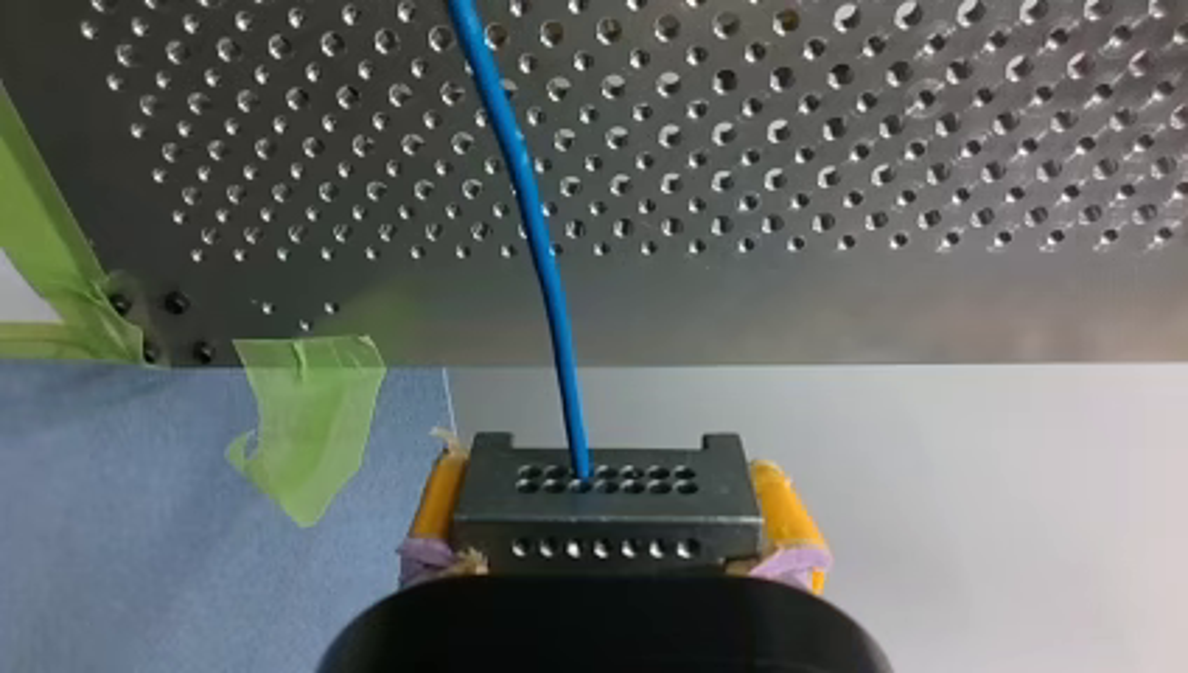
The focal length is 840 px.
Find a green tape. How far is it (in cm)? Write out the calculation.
Position in the image: (315, 377)
Opposite edges: (297, 522), (312, 340)
Span in pixels = √((312 − 297)² + (522 − 340)²) = 183 px
True span ≈ 8.7 cm
Depth = focal length × true span / span in pixels = 840 × 8.7 / 183 = 39.9 cm
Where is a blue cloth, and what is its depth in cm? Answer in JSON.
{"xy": [166, 579], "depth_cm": 56.0}
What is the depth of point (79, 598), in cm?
56.4
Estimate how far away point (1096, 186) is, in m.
0.32
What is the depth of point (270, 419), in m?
0.43
